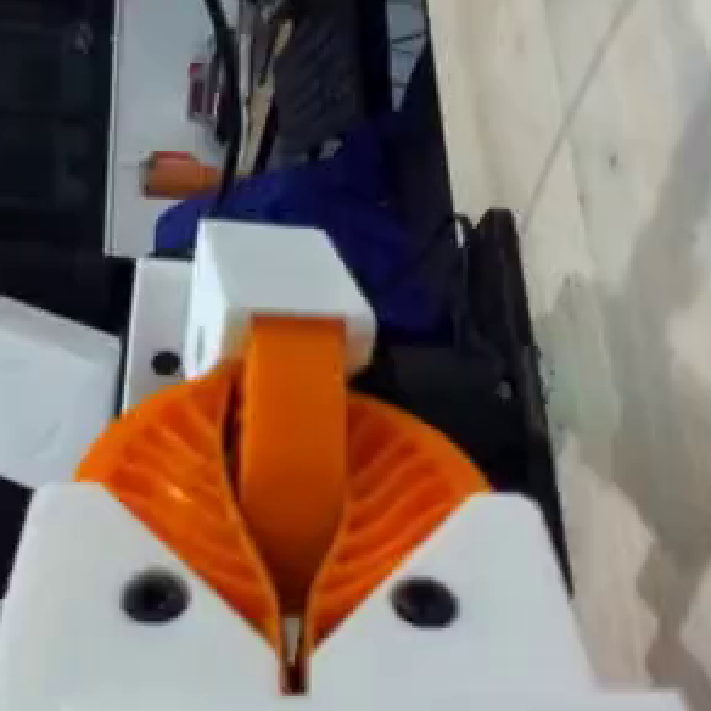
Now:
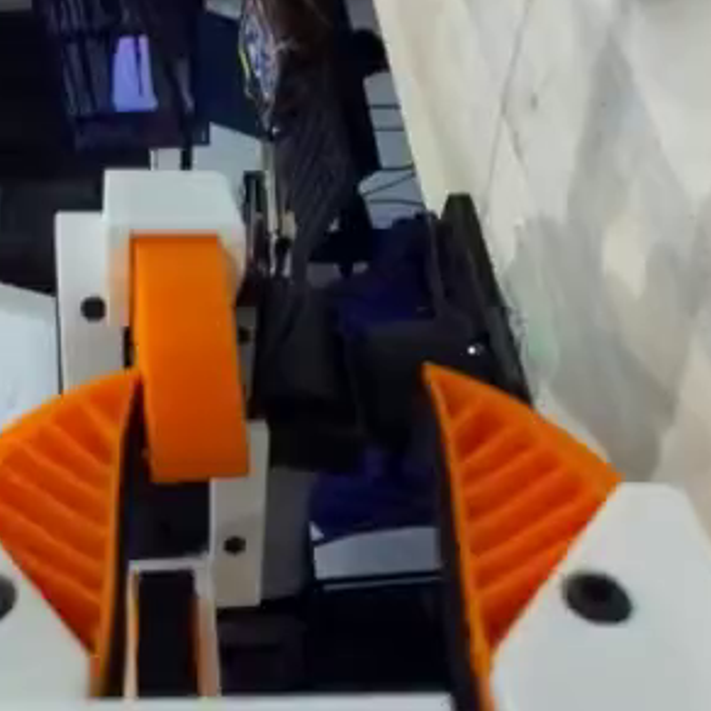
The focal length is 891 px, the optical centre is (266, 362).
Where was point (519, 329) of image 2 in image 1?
[549, 381]
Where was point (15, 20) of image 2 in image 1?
out of view
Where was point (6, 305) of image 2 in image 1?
[52, 349]
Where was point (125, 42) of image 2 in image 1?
out of view
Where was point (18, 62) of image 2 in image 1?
out of view
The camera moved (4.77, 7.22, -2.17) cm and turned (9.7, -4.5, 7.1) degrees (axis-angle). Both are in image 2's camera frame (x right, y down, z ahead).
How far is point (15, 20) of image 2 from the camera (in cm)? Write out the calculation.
Same point in image 1: out of view, so can't triangulate
Depth ~ 312.7 cm
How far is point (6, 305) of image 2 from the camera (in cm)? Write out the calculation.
Same point in image 1: (52, 349)
Lens distortion: small
Corrected for the turn = (52, 349) rotated by (-9.7, 4.5, -7.1) degrees = (132, 522)
Shift in y = 522 - 305 = 217 px
Pixels from centre = 522 - 362 = 160 px
Depth = (focal length * move down - pixels from centre * move ahead) / shift = (891 * 7.22 - 160 * (-2.17)) / 217 = (6433.02 - (-347.2)) / 217 = 6780.22 / 217 = 31.2 cm
